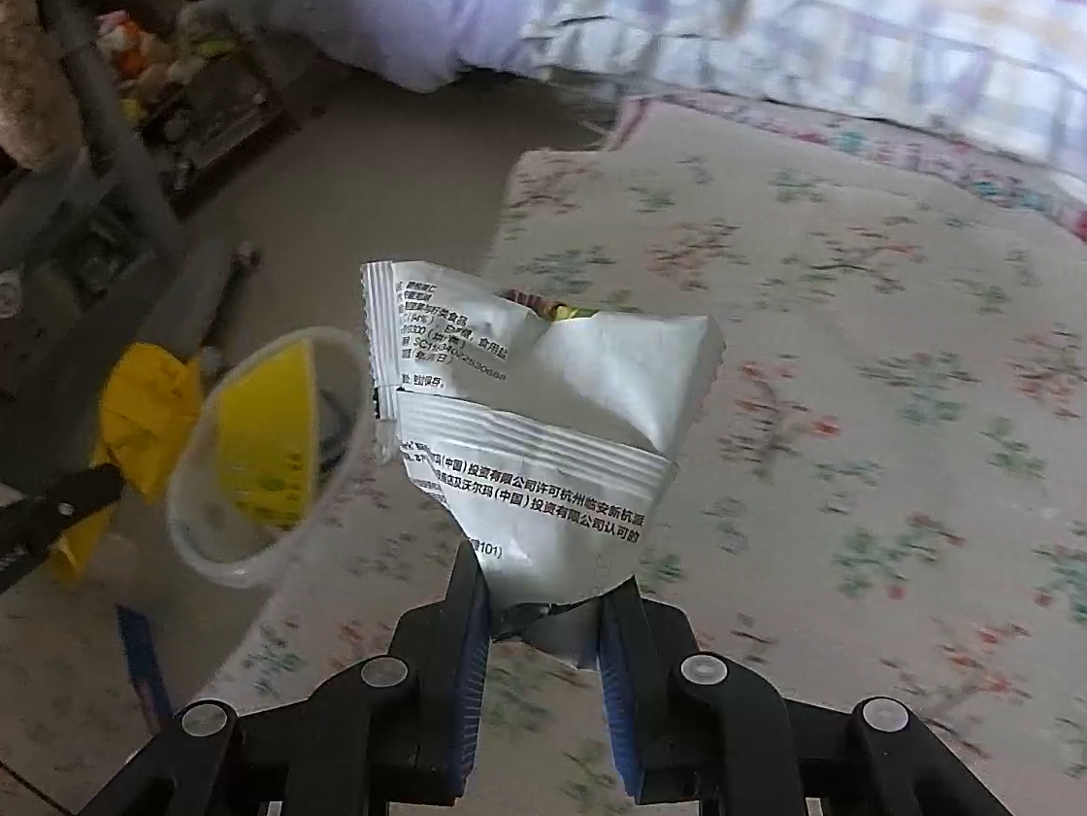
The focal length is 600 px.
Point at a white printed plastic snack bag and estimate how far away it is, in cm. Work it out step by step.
Position in the image: (542, 418)
Edges: (489, 585), (544, 299)
Span in the image = sqrt((544 - 489)^2 + (585 - 299)^2) = 291 px
Physical span ≈ 5.2 cm
Distance from the camera = focal length * physical span / span in the image = 600 * 5.2 / 291 = 10.7 cm
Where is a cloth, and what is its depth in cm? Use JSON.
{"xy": [855, 15], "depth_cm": 26.6}
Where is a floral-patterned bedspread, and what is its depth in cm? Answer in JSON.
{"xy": [995, 479], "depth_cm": 19.5}
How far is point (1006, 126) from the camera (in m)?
0.215
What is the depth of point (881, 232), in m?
0.275
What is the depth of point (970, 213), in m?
0.259
